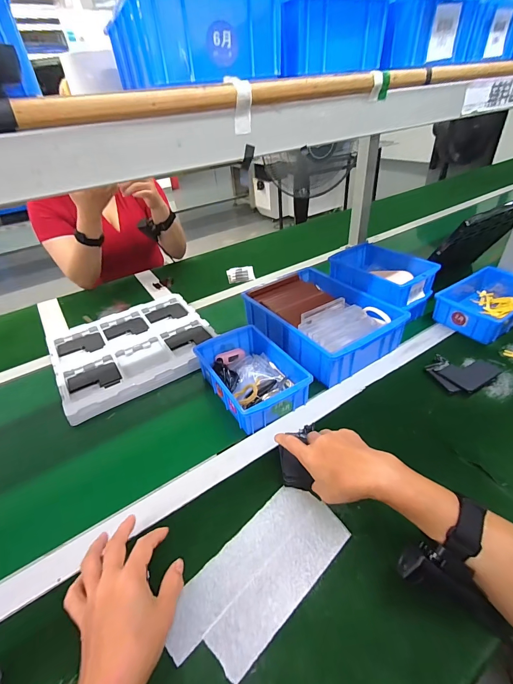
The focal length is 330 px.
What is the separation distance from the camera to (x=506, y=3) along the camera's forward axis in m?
0.418

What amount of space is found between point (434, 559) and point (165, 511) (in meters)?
0.310

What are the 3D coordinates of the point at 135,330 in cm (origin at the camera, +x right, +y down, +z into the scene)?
(-27.7, -2.6, 74.3)

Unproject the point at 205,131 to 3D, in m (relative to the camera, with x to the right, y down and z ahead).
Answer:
(-0.042, -0.173, 0.271)

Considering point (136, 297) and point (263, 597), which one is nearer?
point (263, 597)

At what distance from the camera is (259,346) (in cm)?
65.6

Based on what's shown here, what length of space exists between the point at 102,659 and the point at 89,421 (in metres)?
0.367

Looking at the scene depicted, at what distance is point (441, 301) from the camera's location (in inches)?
27.30

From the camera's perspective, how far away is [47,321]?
0.830 m

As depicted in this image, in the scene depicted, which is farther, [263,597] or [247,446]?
[247,446]

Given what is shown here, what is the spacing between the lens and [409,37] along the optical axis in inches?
14.28

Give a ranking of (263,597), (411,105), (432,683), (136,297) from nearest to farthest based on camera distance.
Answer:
(432,683)
(263,597)
(411,105)
(136,297)

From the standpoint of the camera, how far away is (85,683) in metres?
0.255

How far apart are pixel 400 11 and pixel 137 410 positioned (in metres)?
0.658

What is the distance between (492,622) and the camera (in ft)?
1.014

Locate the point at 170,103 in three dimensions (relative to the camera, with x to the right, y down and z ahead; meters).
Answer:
(-0.064, -0.178, 0.245)

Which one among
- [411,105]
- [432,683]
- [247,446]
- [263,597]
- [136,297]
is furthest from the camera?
[136,297]

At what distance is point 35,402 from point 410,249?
6.949ft

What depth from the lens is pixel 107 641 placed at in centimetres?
26.9

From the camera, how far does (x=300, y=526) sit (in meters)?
0.401

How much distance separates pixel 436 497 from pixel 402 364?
0.342m

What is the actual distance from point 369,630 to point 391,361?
0.451 meters

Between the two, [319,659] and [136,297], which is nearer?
[319,659]
